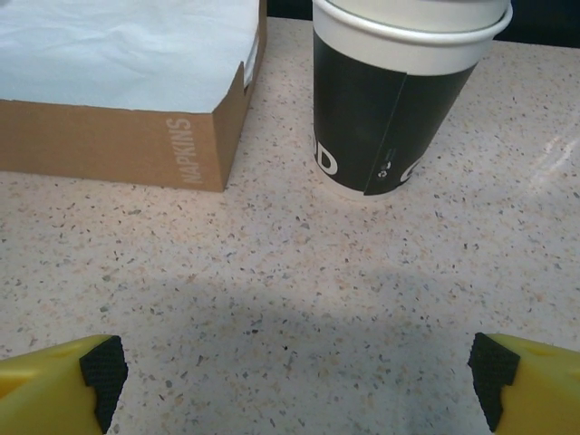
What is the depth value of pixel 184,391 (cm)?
15.1

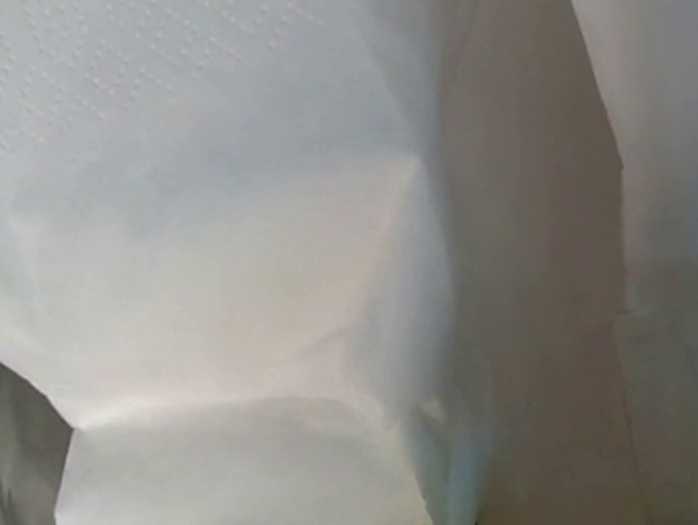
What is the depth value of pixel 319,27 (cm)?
9.7

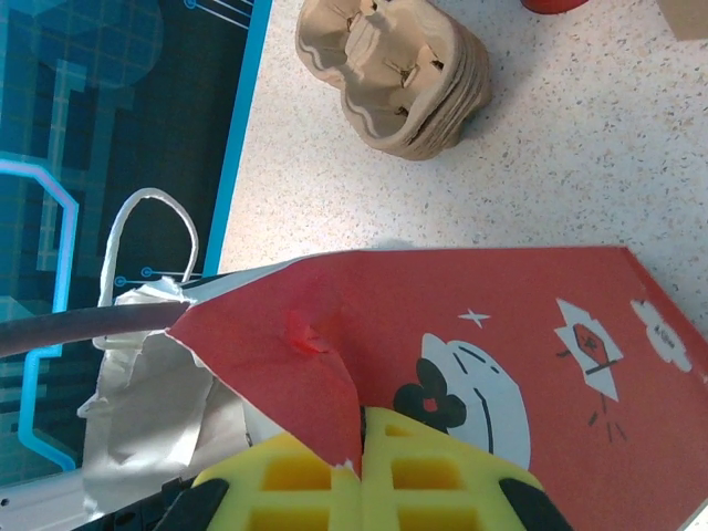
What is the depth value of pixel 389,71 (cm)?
36.8

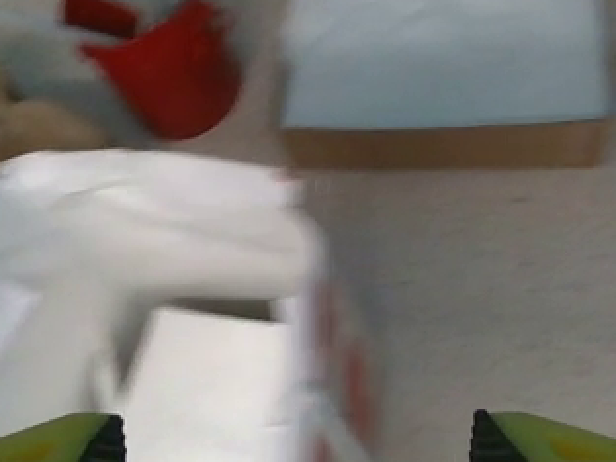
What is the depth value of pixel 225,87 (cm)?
55.1

